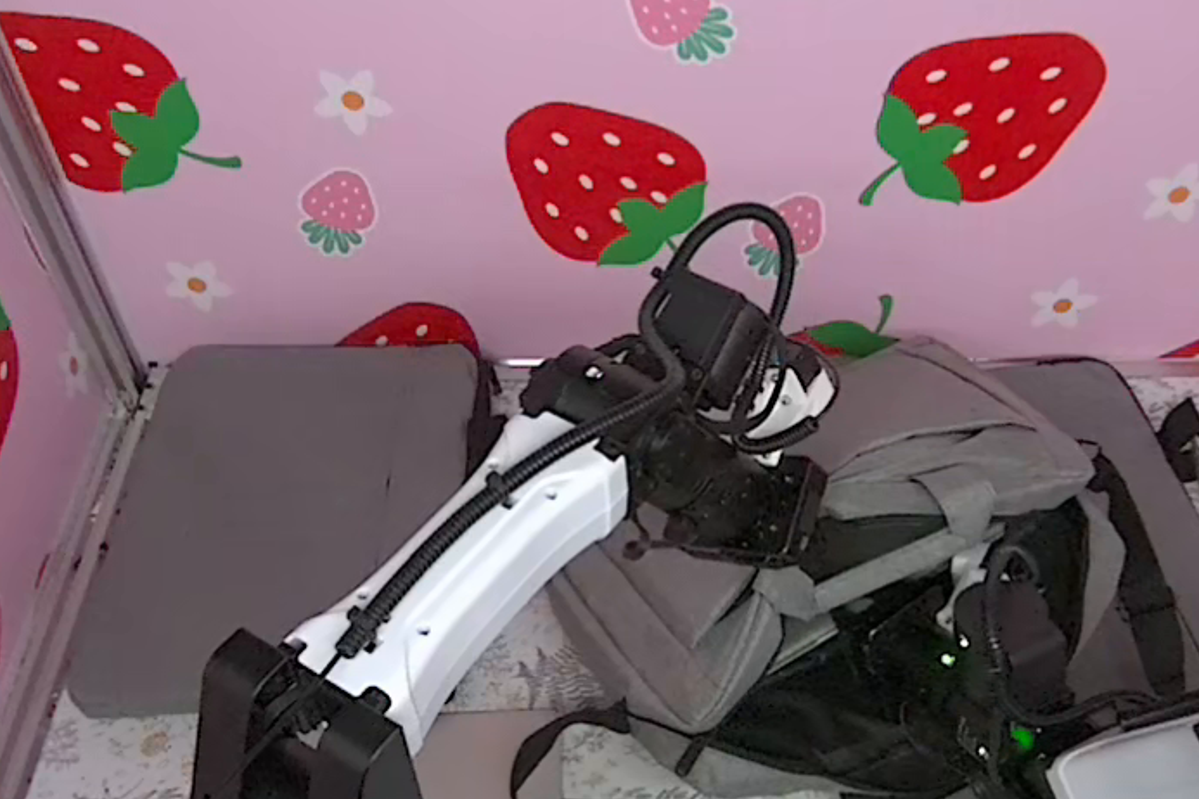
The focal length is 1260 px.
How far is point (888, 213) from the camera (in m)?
1.148
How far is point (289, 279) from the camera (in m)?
1.188
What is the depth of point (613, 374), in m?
0.650
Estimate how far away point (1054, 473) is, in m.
0.862
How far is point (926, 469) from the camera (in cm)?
84.5
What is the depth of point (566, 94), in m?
1.053
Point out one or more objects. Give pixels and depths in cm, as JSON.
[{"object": "dark grey laptop sleeve", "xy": [262, 476], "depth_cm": 120.1}, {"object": "dark grey laptop sleeve with handle", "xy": [1163, 597], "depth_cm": 94.7}]
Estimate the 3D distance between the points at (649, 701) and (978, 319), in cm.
57.8
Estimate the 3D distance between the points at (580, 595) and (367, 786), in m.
0.478
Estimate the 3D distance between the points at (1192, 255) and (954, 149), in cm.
26.4
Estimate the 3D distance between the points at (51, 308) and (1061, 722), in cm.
94.8
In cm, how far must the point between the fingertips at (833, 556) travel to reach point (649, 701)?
16.2
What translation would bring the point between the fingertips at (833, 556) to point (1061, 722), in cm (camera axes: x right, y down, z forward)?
13.4, 10.0, -6.5
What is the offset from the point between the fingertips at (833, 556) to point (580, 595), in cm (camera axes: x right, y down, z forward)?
-17.8, 3.7, 12.0
